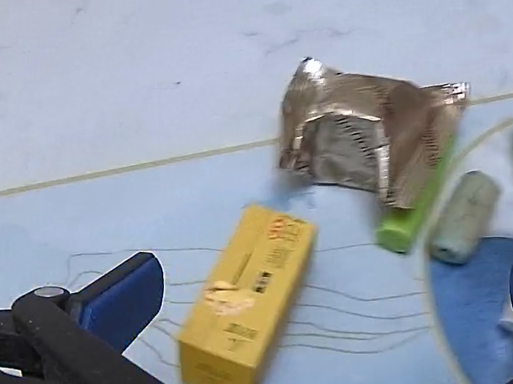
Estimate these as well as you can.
Of the crumpled foil packet at <372, 131> and the grey-green roll at <462, 216>, the smaller one in real life is the grey-green roll.
Seen from the camera, the offset of the crumpled foil packet at <372, 131> from the grey-green roll at <462, 216> is 1.7 in left, 1.6 in up and 0.1 in back.
In this photo, the way the yellow box at <249, 304> must go, left or right, to reach the crumpled foil packet at <372, 131> is right.
Carrying the green tube at <397, 231> to the yellow box at <249, 304> means a horizontal move to the left in the frame.
The vertical direction in the picture that takes the green tube at <397, 231> to the yellow box at <249, 304> is down.
